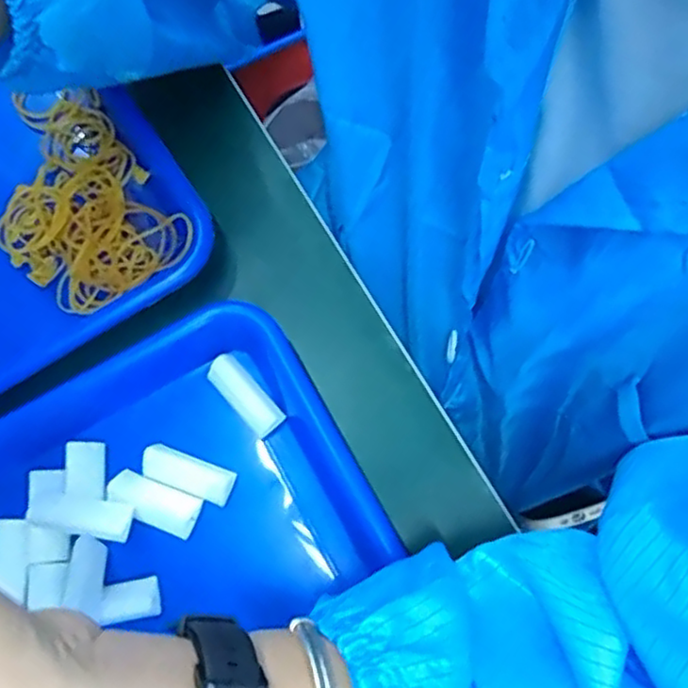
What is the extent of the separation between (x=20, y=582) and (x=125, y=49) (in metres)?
0.259

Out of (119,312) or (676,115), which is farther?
(119,312)

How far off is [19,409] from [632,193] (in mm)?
297

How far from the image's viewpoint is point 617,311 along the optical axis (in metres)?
0.266

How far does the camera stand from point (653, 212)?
22.6 cm

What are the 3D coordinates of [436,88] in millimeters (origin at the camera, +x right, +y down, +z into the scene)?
(41, -114, 299)

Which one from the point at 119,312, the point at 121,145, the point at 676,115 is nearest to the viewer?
the point at 676,115

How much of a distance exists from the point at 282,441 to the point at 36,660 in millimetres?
189

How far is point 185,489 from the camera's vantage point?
1.115 feet

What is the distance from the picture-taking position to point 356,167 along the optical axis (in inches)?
14.40

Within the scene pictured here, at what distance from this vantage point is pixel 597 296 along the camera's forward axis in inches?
10.63

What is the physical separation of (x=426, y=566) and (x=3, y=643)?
0.493 feet

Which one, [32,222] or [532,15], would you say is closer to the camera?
[532,15]

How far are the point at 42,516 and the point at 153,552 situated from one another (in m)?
0.056

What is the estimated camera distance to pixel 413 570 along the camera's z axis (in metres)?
0.260

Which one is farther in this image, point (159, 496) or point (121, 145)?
point (121, 145)

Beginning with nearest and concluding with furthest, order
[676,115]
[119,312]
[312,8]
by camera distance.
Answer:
[676,115], [312,8], [119,312]

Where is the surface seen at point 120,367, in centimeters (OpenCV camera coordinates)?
(-11.5, 1.2, 34.5)

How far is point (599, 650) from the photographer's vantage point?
22.9 cm

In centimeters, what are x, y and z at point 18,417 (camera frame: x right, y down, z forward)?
(-16.5, 3.8, 34.0)

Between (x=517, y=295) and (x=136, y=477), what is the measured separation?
8.30 inches

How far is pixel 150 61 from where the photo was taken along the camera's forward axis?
0.323m

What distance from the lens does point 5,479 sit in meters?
0.349
